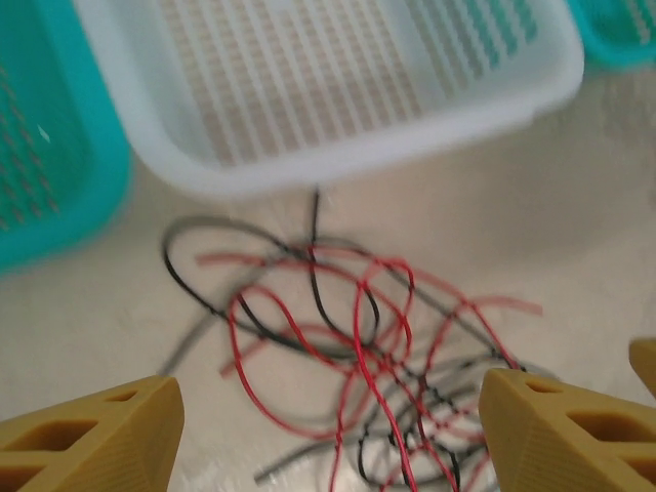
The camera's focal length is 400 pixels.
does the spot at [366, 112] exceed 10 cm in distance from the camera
Yes

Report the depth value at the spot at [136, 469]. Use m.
0.074 m

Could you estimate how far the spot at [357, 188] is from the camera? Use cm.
29.7 cm

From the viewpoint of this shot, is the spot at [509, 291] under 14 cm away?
No

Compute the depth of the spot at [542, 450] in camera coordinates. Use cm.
6.9 cm

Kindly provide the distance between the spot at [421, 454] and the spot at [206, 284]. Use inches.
7.4 in

